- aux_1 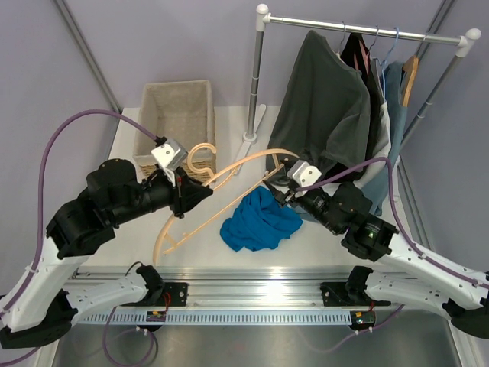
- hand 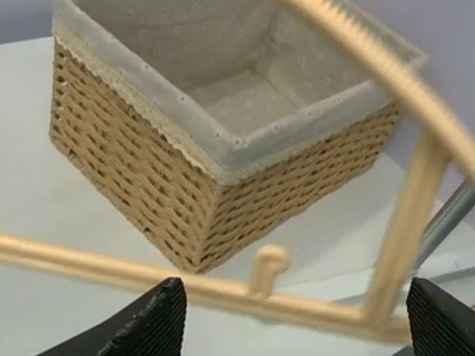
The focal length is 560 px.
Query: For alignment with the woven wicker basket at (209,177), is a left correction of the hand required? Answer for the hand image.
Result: yes
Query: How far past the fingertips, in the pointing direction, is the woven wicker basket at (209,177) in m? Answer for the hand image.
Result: 0.252 meters or so.
